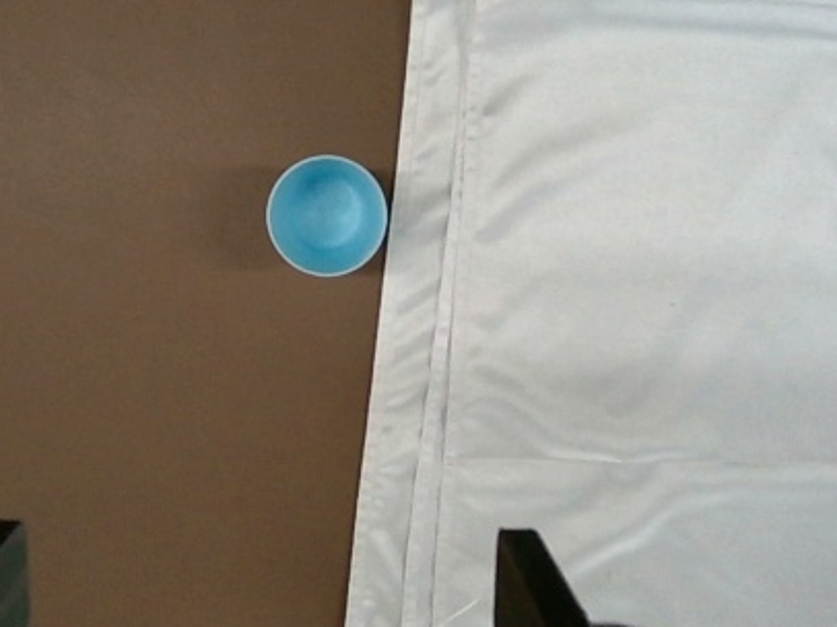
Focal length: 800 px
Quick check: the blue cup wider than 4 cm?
Yes.
